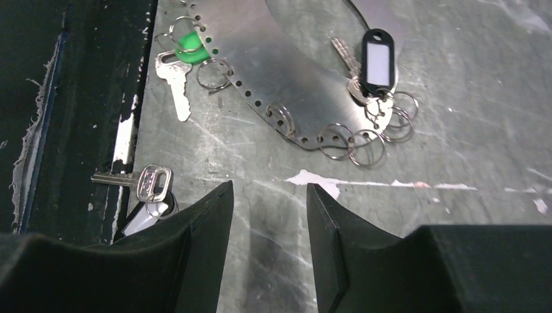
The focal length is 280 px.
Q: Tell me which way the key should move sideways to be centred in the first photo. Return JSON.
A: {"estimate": "right"}
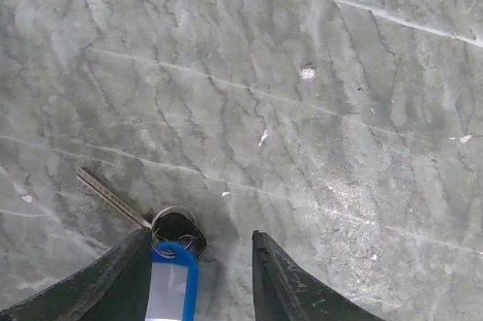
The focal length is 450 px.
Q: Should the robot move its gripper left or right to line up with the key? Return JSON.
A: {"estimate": "left"}
